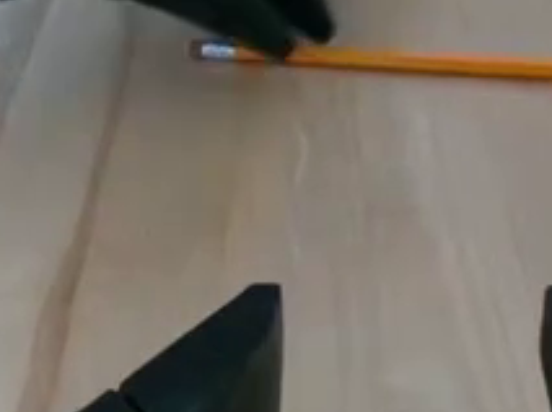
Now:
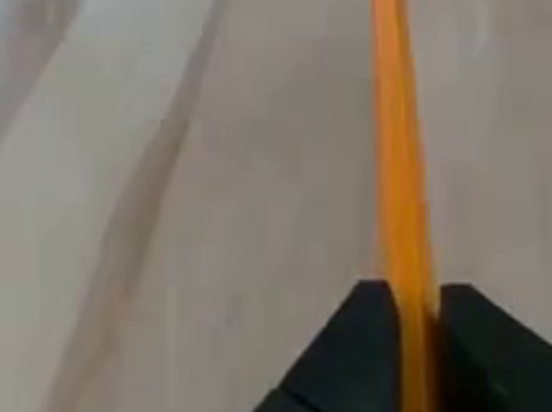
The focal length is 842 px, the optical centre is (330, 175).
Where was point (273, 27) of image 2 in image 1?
[149, 163]
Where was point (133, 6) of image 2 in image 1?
[38, 146]
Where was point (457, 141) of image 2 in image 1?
[282, 256]
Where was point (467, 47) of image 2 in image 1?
[292, 178]
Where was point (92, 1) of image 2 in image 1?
[4, 141]
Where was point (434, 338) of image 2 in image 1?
on the gripper
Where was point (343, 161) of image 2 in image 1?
[202, 276]
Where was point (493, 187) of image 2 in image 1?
[305, 291]
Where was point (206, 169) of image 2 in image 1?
[103, 287]
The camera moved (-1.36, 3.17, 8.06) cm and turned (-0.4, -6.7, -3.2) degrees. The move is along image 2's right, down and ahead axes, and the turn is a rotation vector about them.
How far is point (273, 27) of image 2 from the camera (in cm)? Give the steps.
Same point in image 1: (149, 163)
Lens distortion: small
Without the rotation = (149, 163) rotated by (0.4, 6.7, 3.2) degrees = (251, 150)
Disparity in y = 150 - 27 = 123 px
Pixels from centre = 150 - 175 = -25 px
Depth = (focal length · move down - pixels from centre · move ahead) / disparity = (842 · 3.17 - (-25) · 8.06) / 123 = (2669.14 - (-201.5)) / 123 = 2870.64 / 123 = 23.3 cm
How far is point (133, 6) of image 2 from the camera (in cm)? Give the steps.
Same point in image 1: (38, 146)
Lens distortion: small
Without the rotation = (38, 146) rotated by (0.4, 6.7, 3.2) degrees = (146, 128)
Disparity in y = 128 - 6 = 122 px
Pixels from centre = 128 - 175 = -47 px
Depth = (focal length · move down - pixels from centre · move ahead) / disparity = (842 · 3.17 - (-47) · 8.06) / 122 = (2669.14 - (-378.82)) / 122 = 3047.96 / 122 = 25.0 cm
